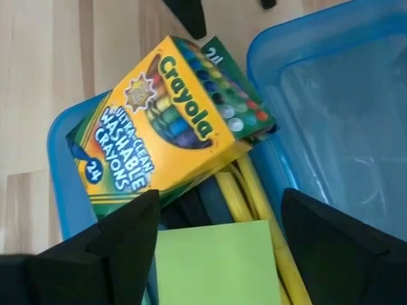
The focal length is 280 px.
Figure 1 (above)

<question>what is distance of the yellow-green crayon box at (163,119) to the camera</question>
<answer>Roughly 5.9 in from the viewpoint.</answer>
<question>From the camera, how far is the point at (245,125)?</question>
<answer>Maybe 5.4 in.</answer>
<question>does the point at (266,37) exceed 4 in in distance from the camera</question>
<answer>yes</answer>
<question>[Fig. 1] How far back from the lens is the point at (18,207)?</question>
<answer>It's about 9.0 in away.</answer>
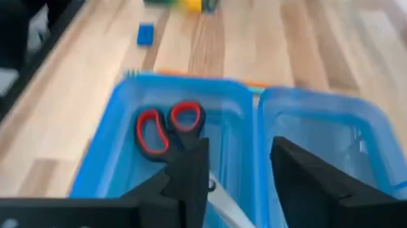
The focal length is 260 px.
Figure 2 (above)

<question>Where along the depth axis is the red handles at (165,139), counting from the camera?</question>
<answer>About 9.7 in.</answer>
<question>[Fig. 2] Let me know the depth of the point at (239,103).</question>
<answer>Close to 10.8 in.</answer>
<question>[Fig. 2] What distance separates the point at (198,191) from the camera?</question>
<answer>The depth is 3.1 in.</answer>
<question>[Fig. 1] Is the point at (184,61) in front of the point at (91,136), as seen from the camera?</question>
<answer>yes</answer>
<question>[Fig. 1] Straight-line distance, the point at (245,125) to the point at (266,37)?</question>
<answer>Best guess: 3.2 in.</answer>
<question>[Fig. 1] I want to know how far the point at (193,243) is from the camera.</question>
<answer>Close to 6.8 in.</answer>
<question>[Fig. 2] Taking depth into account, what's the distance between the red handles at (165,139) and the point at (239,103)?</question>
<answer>It comes to 3.5 in.</answer>
